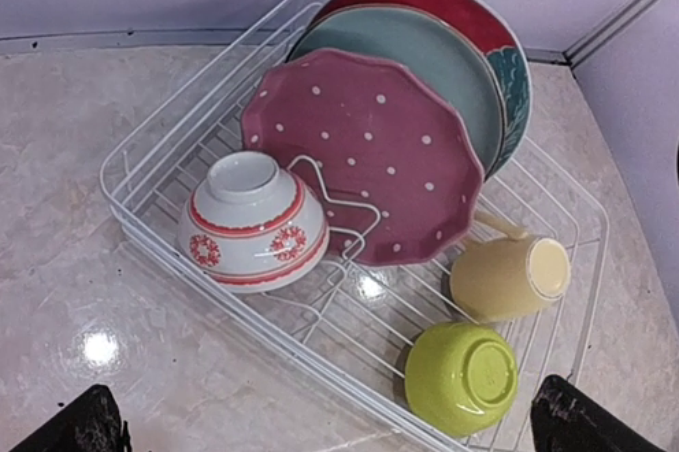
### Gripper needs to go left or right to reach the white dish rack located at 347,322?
right

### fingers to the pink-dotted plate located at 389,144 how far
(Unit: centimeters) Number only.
27.4

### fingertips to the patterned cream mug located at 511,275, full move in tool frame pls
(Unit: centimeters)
right: 16.4, down: 16.0 and forward: 24.4

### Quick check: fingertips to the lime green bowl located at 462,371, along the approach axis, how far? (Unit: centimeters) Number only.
19.0

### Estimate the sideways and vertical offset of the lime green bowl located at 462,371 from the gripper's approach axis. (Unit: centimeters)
right: 11.7 and down: 21.6

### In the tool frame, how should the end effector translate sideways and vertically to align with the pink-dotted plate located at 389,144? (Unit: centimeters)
right: 5.2 and down: 4.9

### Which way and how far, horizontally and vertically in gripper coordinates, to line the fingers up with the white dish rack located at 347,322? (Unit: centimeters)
right: 2.6 and down: 21.8

